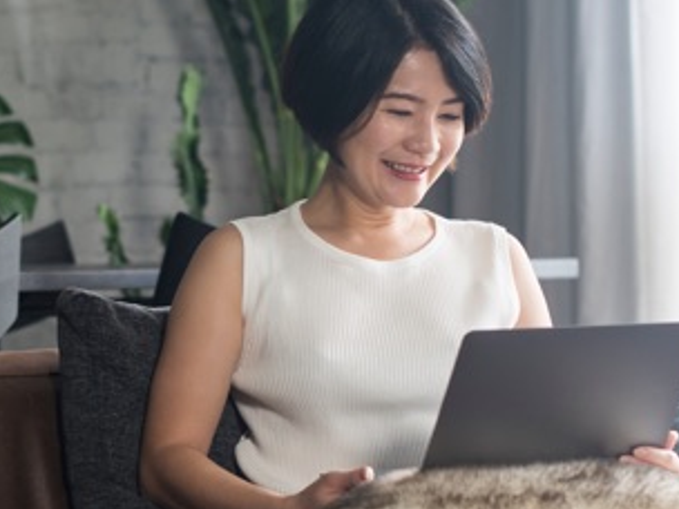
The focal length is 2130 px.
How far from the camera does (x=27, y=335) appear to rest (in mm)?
5622

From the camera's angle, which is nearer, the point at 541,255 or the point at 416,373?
the point at 416,373

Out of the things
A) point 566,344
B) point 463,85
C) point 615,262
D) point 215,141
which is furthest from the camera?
point 215,141

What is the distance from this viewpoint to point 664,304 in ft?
15.8

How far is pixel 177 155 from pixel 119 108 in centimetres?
55

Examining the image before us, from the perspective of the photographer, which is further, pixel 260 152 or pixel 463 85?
pixel 260 152

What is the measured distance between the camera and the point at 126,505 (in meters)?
2.20

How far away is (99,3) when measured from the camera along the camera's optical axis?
5687 millimetres

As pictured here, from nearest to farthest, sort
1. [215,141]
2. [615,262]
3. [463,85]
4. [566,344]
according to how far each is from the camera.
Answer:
[566,344]
[463,85]
[615,262]
[215,141]

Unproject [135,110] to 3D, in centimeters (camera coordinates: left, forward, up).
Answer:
(55, 574, 39)

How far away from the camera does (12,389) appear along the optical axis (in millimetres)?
2302

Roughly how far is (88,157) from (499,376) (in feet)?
12.5

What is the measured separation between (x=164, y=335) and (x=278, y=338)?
0.13m

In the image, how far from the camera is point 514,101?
209 inches

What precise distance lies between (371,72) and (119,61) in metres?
3.48

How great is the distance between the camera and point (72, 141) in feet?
18.5

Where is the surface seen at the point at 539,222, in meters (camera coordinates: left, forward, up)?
(-0.47, 5.16, 0.08)

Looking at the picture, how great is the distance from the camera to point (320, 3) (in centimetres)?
236

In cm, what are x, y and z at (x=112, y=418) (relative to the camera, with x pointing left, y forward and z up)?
(24, 224, -17)

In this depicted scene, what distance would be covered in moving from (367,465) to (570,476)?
0.34m

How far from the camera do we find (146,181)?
574 centimetres

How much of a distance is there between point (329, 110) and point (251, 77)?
3.47 metres
